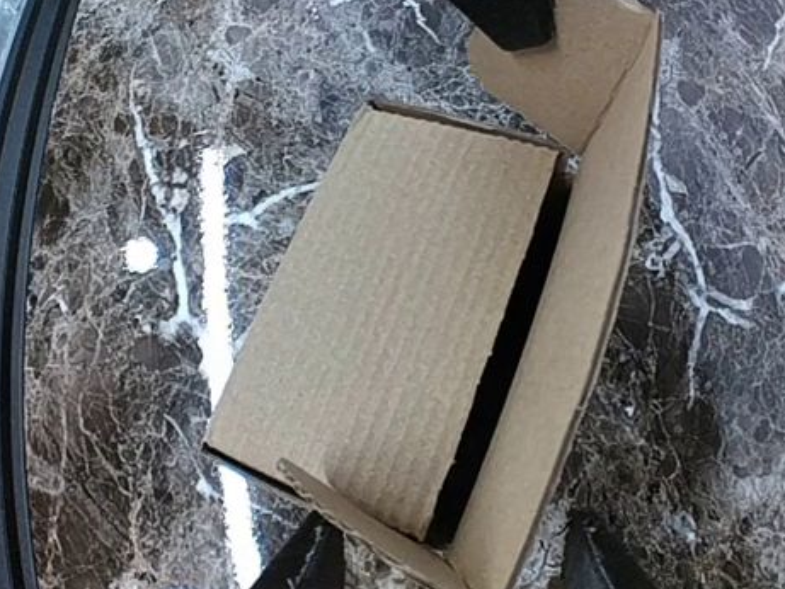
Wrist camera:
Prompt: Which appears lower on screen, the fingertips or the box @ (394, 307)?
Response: the fingertips

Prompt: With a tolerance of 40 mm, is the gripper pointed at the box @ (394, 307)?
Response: yes

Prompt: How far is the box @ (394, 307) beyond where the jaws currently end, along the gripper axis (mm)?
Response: 53 mm

